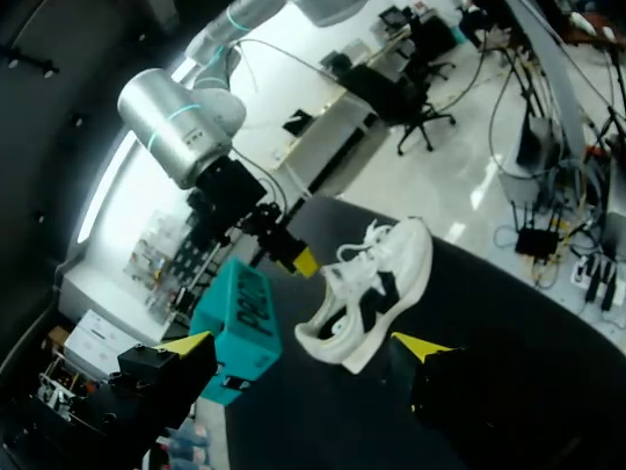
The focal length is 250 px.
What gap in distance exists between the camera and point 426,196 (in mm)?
1612

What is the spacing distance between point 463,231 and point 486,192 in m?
0.301

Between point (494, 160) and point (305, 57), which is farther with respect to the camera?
point (305, 57)

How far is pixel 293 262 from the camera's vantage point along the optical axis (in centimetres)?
32.7

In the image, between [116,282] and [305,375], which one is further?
[116,282]

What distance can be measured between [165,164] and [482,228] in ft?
4.487

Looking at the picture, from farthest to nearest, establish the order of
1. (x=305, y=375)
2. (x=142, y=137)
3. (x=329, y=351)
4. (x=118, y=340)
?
(x=118, y=340) → (x=305, y=375) → (x=329, y=351) → (x=142, y=137)

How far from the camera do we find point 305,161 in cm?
330.9

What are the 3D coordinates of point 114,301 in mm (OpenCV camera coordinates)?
(-2972, 968, 2677)

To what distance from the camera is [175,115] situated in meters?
0.244

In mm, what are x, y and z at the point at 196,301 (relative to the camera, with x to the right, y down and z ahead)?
(-1429, 808, 2693)

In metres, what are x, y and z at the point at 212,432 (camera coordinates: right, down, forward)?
(-1.013, 2.024, 1.752)

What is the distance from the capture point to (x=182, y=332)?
327.3 cm

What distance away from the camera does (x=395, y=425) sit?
24.4 centimetres

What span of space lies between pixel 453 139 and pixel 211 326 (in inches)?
82.37

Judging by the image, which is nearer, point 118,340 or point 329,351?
point 329,351

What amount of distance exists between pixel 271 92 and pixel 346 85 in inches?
59.85

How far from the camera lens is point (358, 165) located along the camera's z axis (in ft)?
9.365

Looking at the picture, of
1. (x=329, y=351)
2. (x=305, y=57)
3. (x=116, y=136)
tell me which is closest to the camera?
(x=329, y=351)

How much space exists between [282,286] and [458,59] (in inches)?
149.42

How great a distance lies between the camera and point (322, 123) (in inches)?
126.02

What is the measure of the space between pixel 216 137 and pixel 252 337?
434 mm

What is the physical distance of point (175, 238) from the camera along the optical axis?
2.799m
